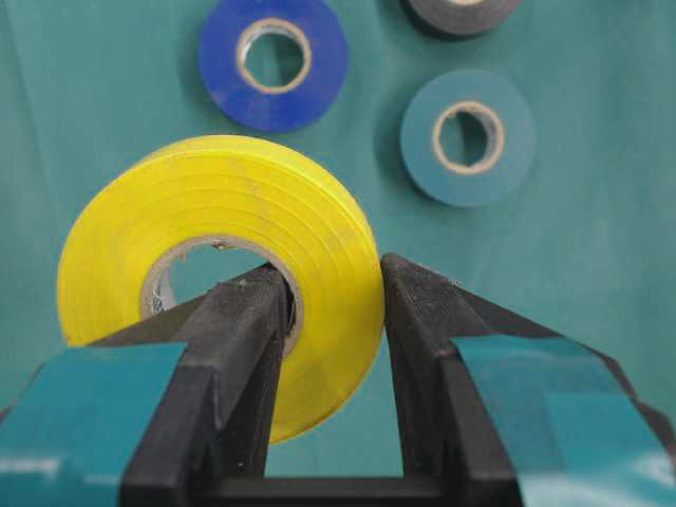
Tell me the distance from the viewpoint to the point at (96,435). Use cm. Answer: 7.2 centimeters
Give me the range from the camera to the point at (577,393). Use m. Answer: 0.078 meters
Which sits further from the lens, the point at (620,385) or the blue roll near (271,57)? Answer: the blue roll near (271,57)
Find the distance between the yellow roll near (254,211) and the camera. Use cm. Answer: 14.0 centimeters
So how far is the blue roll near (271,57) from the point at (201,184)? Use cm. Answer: 23.7 centimeters
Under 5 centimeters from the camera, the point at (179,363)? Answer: no
